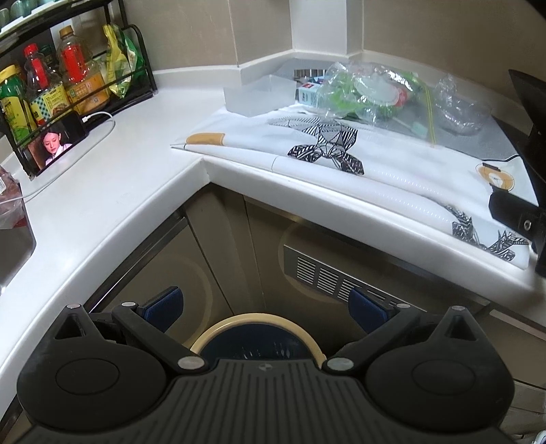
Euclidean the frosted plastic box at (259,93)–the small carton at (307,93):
0.08 meters.
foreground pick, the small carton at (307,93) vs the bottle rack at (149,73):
The small carton.
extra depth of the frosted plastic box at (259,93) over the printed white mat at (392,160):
0.12 meters.
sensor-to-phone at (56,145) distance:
0.40 meters.
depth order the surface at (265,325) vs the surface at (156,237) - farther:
The surface at (265,325).
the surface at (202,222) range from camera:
0.37 meters.
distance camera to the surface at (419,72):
0.51 meters.
